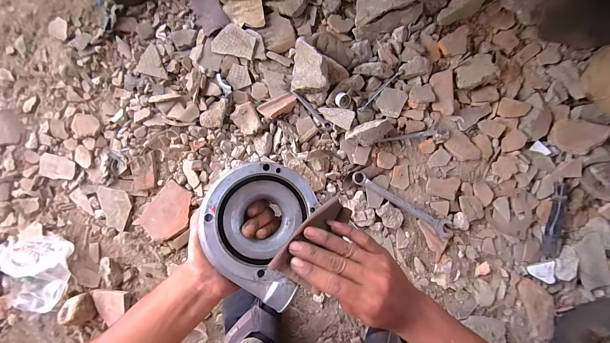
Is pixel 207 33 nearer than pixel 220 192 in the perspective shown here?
No

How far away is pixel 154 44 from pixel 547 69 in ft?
2.627

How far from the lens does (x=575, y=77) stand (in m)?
0.486

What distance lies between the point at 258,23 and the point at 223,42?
82 millimetres

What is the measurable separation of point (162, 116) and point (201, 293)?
0.393 meters

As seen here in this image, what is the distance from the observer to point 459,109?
1.715 feet

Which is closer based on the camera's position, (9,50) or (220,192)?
(220,192)

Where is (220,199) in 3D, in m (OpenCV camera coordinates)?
(-0.088, 0.029, 0.267)

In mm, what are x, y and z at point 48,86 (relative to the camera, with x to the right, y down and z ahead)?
(-551, -181, 552)

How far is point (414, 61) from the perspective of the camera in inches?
20.30

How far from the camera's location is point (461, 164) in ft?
1.657

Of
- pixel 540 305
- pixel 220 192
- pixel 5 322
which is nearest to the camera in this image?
pixel 220 192

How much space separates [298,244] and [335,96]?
0.334 meters

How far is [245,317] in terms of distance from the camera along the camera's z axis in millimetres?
443

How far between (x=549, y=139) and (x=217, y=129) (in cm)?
65.2

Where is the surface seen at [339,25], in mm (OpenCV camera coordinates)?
(71, -298, 527)

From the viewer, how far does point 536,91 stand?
502 mm

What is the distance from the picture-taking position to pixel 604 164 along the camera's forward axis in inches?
18.57

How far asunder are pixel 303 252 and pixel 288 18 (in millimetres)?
480

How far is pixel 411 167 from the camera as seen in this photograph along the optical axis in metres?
0.512

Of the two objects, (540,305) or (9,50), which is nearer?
(540,305)

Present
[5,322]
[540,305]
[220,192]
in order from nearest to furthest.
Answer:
[220,192] < [540,305] < [5,322]

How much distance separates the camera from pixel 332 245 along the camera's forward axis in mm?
268
